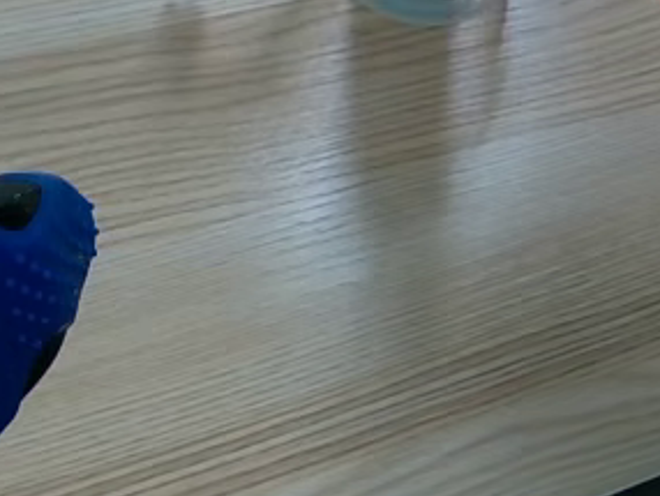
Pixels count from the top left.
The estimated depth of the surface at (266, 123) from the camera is 32 cm.
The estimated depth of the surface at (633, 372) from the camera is 30 cm.
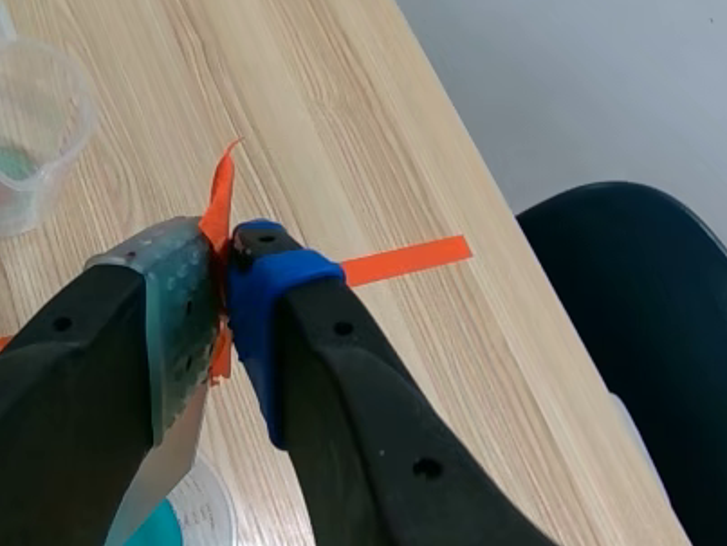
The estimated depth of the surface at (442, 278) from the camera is 54 cm.
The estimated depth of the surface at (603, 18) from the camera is 99 cm.
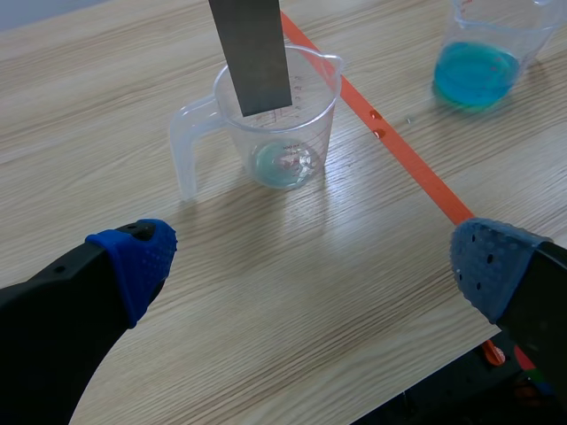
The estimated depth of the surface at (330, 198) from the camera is 30 cm.
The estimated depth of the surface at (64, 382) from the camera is 7 cm.
